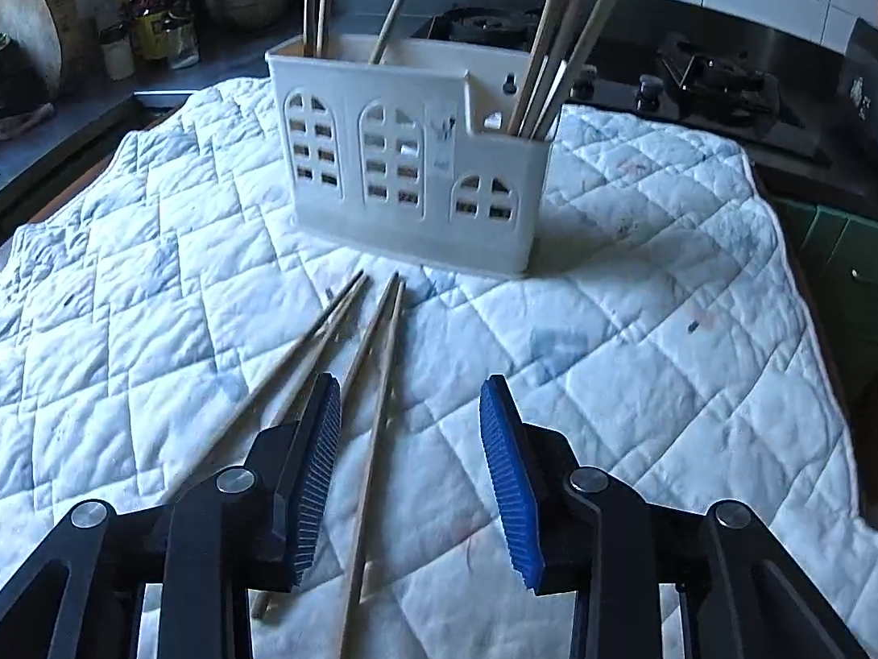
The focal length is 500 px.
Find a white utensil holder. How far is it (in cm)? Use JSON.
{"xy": [399, 158], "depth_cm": 31.2}
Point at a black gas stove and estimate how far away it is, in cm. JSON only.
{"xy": [672, 81], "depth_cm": 75.0}
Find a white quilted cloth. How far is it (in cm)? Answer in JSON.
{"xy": [659, 333], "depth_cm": 30.3}
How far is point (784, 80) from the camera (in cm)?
83.5
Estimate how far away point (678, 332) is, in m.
0.302
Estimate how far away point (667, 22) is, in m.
0.876
